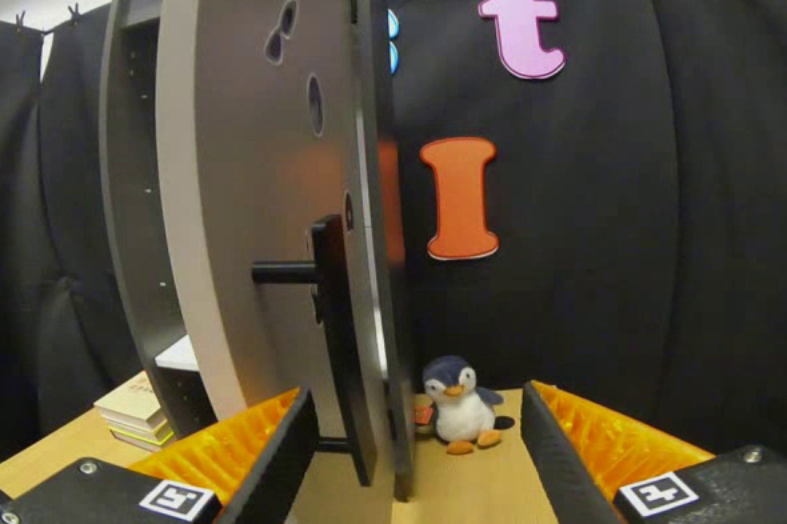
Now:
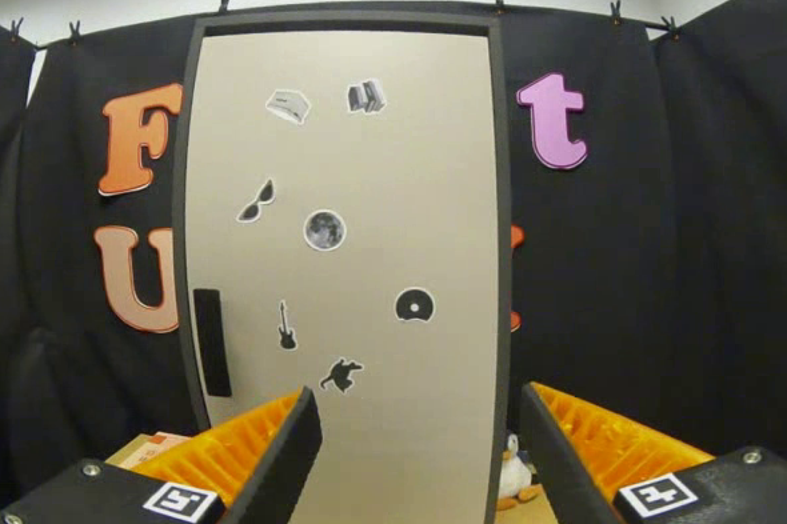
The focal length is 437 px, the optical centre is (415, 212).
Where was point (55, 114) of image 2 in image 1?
[65, 87]
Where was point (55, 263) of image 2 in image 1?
[77, 217]
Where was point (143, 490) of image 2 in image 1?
on the gripper
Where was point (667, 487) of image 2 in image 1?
on the gripper
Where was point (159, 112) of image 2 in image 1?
hidden
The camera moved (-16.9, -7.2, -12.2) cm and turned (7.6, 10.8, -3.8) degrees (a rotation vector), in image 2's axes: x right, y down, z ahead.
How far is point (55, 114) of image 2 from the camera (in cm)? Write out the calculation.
In image 1: (65, 87)
Lens distortion: too large to triangulate
Depth ≈ 92.2 cm
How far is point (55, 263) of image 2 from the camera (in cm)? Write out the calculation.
In image 1: (77, 217)
Lens distortion: too large to triangulate
Depth ≈ 88.5 cm
